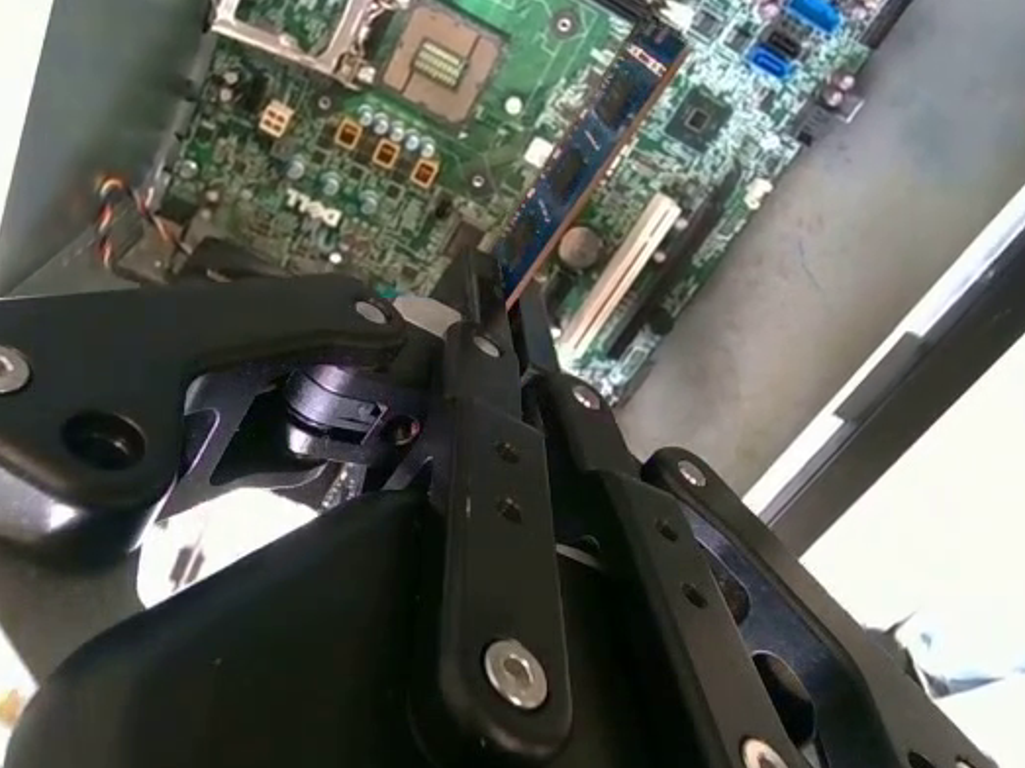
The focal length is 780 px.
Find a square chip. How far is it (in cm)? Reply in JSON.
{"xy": [443, 59], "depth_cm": 32.4}
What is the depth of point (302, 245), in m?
0.36
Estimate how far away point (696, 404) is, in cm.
34.3
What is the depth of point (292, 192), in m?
0.35
